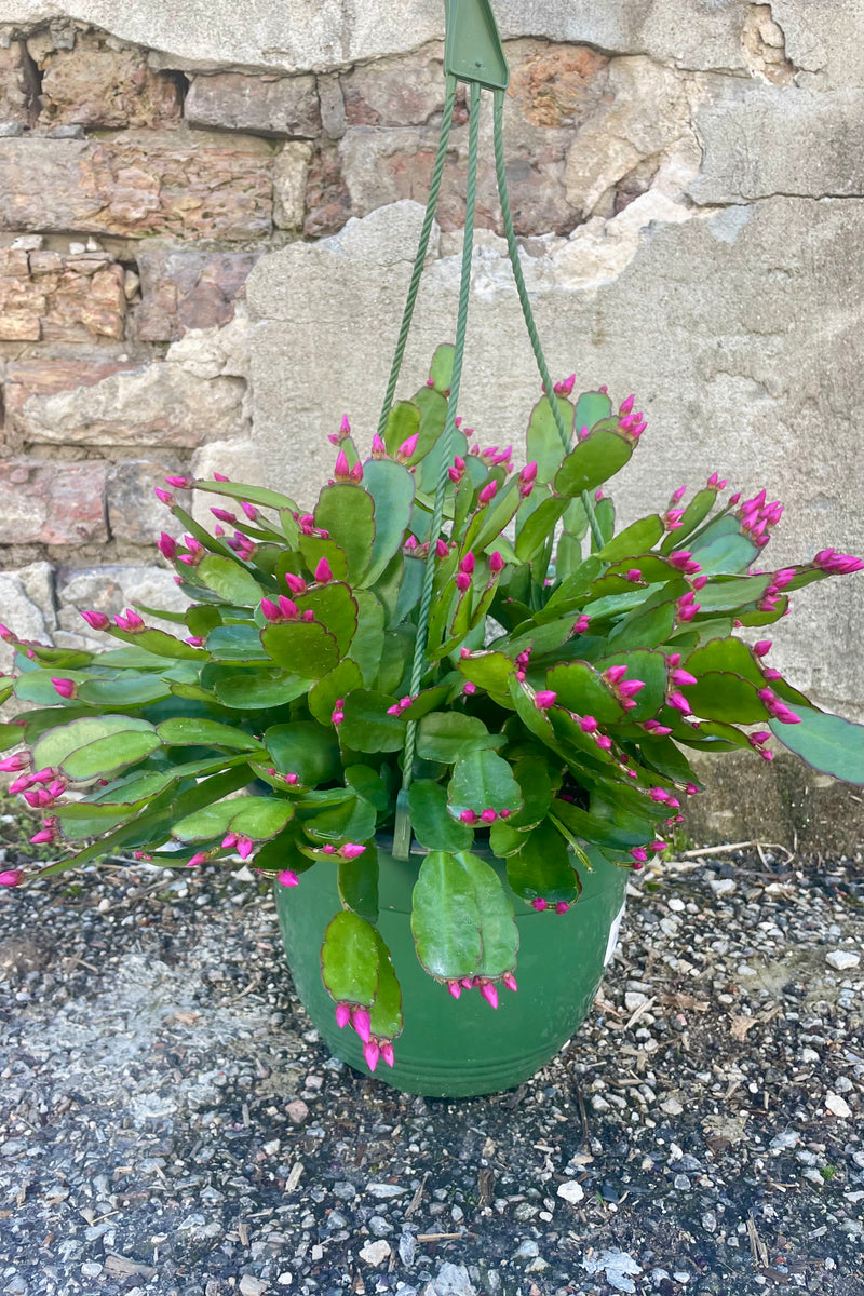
The green plastic pot at (466, 1022) and the flat green leaf segment at (362, 972) sit about 139 mm from each other.
The exposed brick at (105, 86) and pixel (157, 1026) sit about 755 mm from each other.
The green leaf with serrated edge at (446, 918) and pixel (235, 16) sit about 755 mm from each other.
Pixel (242, 84) and pixel (839, 137) sit about 495 mm from each other.
Comparing the flat green leaf segment at (362, 972) and pixel (839, 137), the more distant object is pixel (839, 137).
